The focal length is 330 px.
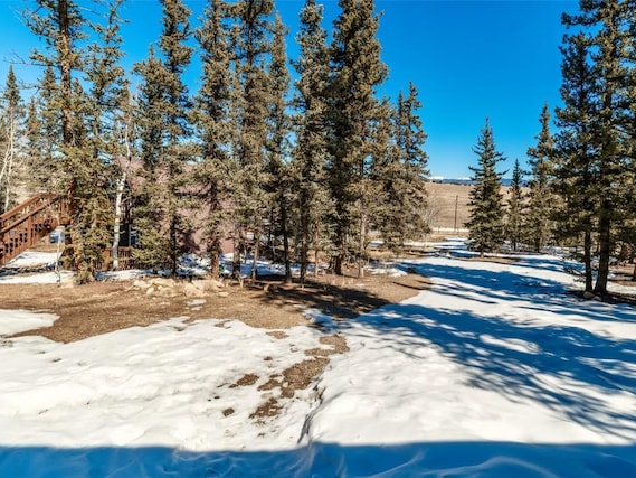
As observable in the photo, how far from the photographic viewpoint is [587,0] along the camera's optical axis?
572 inches

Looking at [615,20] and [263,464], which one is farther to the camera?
[615,20]

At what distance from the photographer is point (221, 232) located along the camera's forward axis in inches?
578

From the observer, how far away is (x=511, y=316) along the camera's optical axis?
10715mm

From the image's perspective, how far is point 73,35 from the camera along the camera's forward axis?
1226cm

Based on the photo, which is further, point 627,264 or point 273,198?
point 627,264

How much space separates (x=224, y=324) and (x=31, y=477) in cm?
581

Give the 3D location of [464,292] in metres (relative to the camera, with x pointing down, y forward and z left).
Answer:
(2.49, 15.83, -6.79)

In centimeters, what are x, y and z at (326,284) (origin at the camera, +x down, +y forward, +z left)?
(221, 1615, -42)

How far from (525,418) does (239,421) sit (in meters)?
3.71

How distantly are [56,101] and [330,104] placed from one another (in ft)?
37.4

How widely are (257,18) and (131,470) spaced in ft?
57.2

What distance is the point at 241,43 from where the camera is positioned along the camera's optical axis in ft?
50.3

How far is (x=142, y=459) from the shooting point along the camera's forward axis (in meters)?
3.62

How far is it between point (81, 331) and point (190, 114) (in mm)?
9519

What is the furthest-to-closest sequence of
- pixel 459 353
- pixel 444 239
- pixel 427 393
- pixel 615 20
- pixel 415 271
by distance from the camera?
pixel 444 239, pixel 415 271, pixel 615 20, pixel 459 353, pixel 427 393

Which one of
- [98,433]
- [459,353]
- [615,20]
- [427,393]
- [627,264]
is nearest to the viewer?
[98,433]

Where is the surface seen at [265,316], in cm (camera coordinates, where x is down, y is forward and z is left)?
(232, 1003, 159)

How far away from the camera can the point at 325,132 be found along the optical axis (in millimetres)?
17152

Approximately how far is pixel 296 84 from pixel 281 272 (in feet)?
35.3

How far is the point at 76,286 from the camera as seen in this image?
12459mm

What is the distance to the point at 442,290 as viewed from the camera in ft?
53.2

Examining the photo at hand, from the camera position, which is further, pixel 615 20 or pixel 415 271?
pixel 415 271
